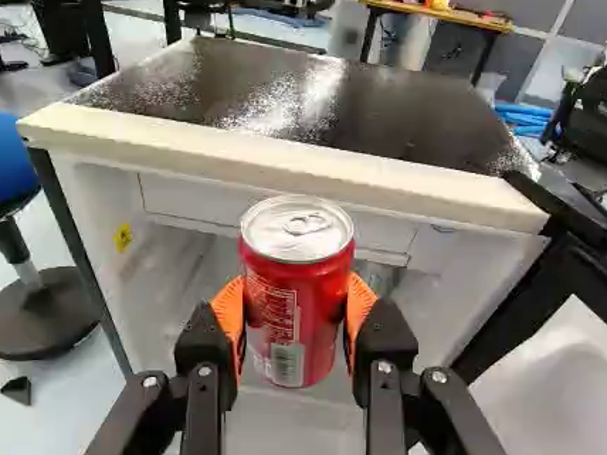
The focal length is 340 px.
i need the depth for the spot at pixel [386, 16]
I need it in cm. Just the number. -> 281.5
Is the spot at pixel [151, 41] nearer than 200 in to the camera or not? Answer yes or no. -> Yes
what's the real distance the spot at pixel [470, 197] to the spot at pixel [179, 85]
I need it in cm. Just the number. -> 31.9
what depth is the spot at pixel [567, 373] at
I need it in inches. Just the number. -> 9.3
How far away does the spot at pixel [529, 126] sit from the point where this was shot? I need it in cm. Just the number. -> 258.0
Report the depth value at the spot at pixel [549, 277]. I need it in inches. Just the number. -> 10.8
